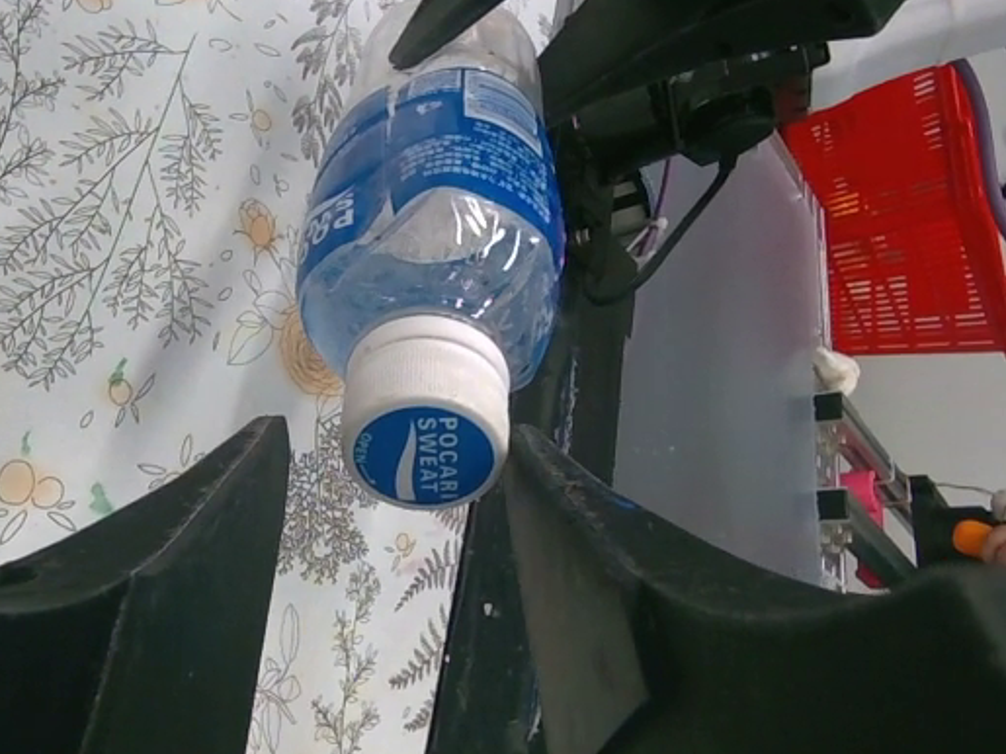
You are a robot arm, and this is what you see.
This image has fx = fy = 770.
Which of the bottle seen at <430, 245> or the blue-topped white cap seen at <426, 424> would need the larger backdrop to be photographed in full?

the bottle

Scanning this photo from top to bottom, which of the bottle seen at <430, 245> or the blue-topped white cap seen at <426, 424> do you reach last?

the blue-topped white cap

